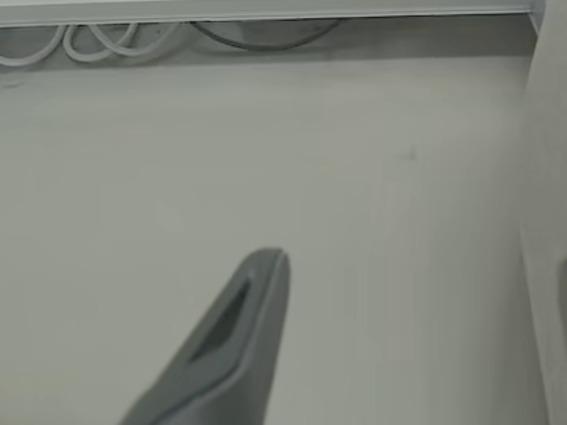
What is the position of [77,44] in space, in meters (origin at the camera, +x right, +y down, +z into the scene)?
(-0.192, -0.161, 0.712)

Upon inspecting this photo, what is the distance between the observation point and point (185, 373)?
86mm

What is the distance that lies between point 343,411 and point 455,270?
0.13 meters

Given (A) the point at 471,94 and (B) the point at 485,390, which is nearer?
(B) the point at 485,390

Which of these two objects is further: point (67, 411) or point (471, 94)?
point (471, 94)

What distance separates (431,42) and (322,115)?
0.15 metres

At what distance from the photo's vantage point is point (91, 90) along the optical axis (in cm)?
67.1

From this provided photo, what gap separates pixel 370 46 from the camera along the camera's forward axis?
2.227ft

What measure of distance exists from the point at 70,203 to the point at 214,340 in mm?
508

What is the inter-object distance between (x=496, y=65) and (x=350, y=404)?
0.38 metres

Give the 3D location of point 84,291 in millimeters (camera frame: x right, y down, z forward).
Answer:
(-136, 56, 515)

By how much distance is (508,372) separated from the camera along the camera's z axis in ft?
1.39

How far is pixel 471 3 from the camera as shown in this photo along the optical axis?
0.59 m

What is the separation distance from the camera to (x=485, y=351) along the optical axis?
43.7 cm

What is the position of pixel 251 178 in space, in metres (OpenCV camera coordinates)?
(-0.025, -0.028, 0.573)

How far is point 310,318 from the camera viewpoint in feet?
1.56

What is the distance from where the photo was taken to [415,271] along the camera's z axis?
1.606ft

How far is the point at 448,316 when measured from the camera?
0.46m

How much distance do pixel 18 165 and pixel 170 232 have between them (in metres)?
0.15

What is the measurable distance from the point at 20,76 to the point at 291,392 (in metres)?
0.43
